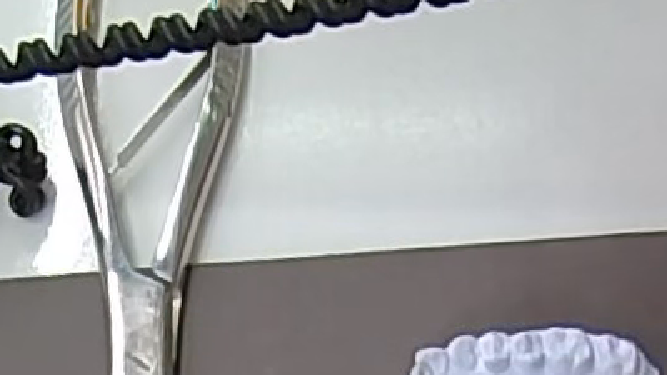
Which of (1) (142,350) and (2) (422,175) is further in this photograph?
(2) (422,175)

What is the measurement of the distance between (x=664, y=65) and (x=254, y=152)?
117mm

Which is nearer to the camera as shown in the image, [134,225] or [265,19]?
[265,19]

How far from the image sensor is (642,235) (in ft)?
0.92

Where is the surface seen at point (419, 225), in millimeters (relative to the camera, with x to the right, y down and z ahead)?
(22, 10, 283)

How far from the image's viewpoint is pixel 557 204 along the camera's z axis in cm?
28.9

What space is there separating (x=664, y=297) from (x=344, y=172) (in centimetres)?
8.7

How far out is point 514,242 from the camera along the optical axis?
278 mm

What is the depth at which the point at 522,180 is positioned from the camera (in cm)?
29.2

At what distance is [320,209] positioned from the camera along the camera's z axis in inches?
11.15

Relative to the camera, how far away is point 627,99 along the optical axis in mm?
306

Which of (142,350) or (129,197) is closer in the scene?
(142,350)

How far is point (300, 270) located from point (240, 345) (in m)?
0.03

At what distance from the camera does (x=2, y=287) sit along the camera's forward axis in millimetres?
262

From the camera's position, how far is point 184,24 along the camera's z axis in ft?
0.75

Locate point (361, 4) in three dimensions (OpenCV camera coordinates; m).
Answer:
(0.005, -0.037, 0.222)

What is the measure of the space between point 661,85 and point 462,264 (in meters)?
0.08

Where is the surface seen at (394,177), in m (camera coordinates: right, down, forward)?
(0.016, -0.003, 0.291)

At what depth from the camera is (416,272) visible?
273mm

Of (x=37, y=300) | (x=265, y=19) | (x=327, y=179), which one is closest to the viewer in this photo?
(x=265, y=19)

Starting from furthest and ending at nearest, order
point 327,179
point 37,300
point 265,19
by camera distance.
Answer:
point 327,179, point 37,300, point 265,19

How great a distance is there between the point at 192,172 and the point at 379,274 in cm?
5.6
